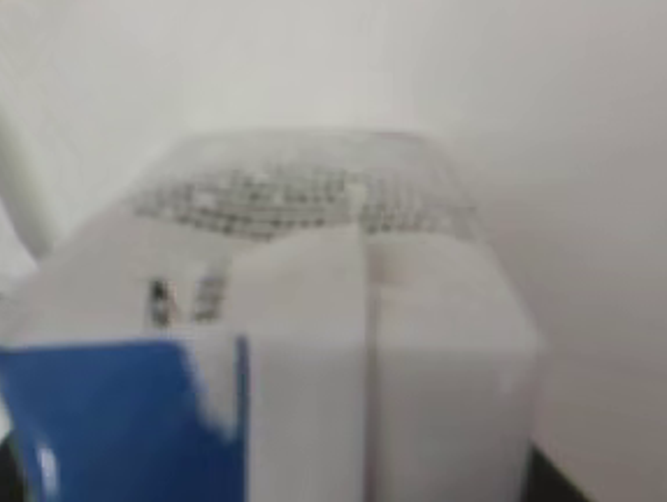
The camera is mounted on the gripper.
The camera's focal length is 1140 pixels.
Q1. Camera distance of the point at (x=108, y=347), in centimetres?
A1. Around 7.3cm.

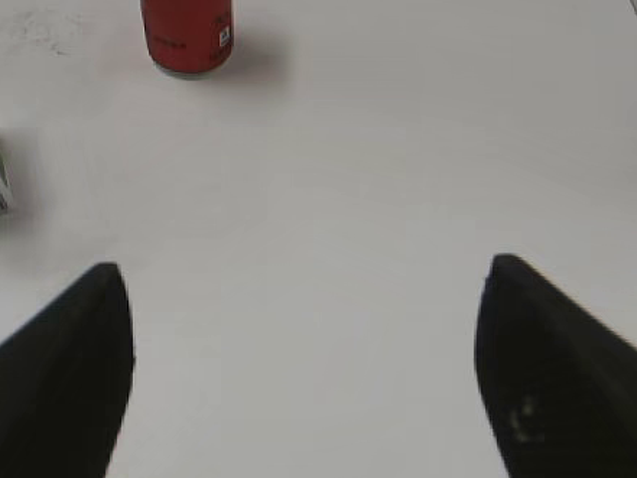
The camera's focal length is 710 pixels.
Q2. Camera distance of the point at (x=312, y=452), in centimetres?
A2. Around 33.9cm.

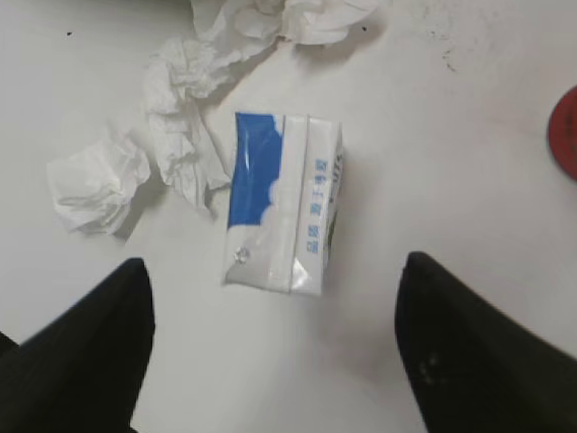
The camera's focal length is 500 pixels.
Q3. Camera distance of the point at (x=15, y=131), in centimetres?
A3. Around 29.6cm.

